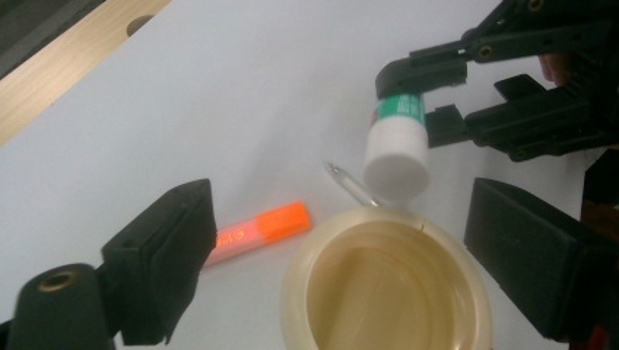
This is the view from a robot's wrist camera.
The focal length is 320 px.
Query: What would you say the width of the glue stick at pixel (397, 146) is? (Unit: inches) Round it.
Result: 1 inch
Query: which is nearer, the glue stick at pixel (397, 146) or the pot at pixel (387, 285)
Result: The glue stick
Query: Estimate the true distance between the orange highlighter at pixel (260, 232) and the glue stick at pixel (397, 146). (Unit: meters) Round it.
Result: 0.14 meters
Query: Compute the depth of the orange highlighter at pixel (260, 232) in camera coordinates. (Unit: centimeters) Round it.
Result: 25 centimeters
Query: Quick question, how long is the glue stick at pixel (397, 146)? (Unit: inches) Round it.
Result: 2 inches
